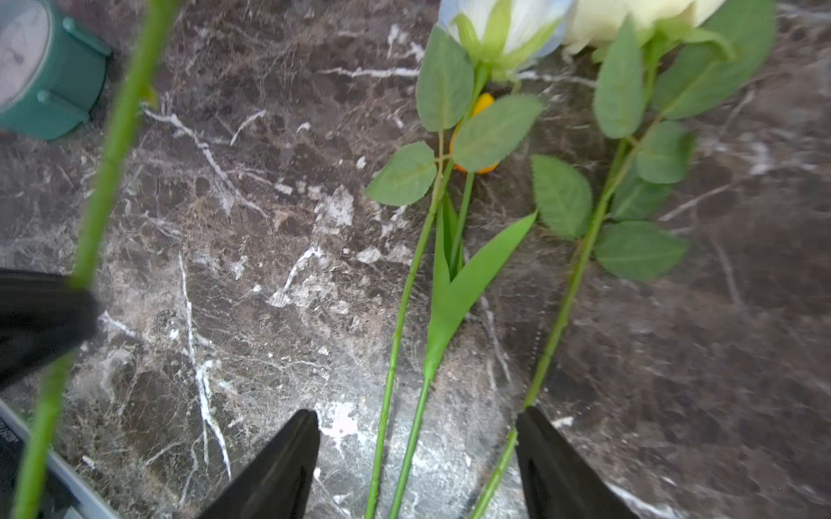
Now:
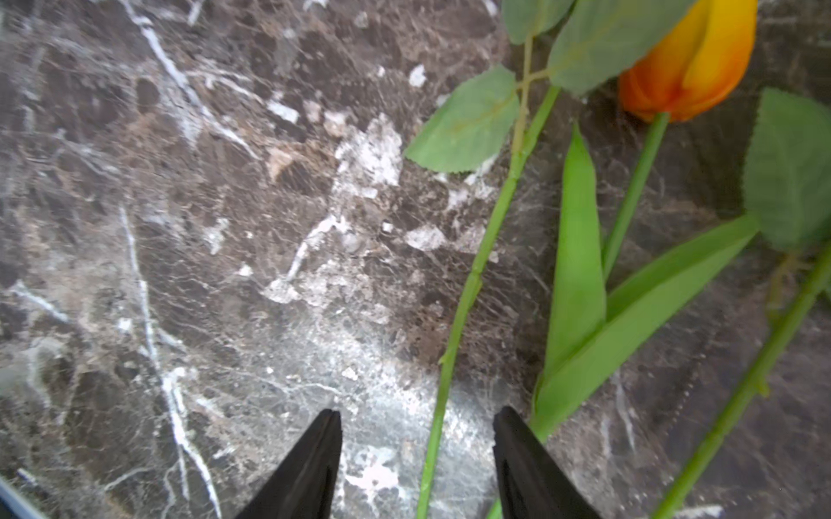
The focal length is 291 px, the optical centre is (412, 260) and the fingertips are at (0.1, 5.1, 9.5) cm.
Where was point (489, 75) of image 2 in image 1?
[416, 146]
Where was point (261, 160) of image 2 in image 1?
[269, 218]
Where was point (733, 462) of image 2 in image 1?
[573, 382]
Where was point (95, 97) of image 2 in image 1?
[170, 190]
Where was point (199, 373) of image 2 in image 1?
[222, 363]
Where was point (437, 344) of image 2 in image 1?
[379, 323]
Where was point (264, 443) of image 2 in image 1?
[264, 411]
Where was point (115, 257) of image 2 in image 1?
[172, 288]
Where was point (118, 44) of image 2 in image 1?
[187, 159]
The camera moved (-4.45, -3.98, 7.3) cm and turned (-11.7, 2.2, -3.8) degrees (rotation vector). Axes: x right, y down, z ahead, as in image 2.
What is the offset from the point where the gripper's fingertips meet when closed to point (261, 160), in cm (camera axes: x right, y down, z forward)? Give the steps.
Match in image 1: (269, 218)
Lens distortion: small, but non-square pixels can throw off triangulation
Estimated depth ≈ 14.8 cm
Right of the camera ≈ -7.7 cm
Down from the camera ≈ -4.7 cm
Offset = (right, down, depth) - fingertips = (-7.7, -4.7, 14.8) - (0.1, 5.1, 9.5) = (-7.8, -9.8, 5.3) cm
Between the fingers? no
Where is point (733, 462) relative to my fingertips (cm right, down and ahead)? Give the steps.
Match in image 1: (573, 382)
Lens distortion: small
With the camera's turn undone = (573, 382) rotated by (11.7, -2.2, 3.8) degrees = (543, 324)
Parallax in x = 543 - 733 = -190 px
Pixels from centre = 543 - 412 = 131 px
Depth = (focal length · move right - pixels from centre · move ahead) / parallax = (291 · (-4.45) - 131 · 7.3) / (-190) = (-1294.95 - 956.3) / (-190) = -2251.25 / (-190) = 11.8 cm
Right of the camera ≈ 13.1 cm
Down from the camera ≈ 7.7 cm
Offset = (right, down, depth) - fingertips = (13.1, 7.7, 11.8) - (0.1, 5.1, 9.5) = (13.0, 2.6, 2.3) cm
Between the fingers? no
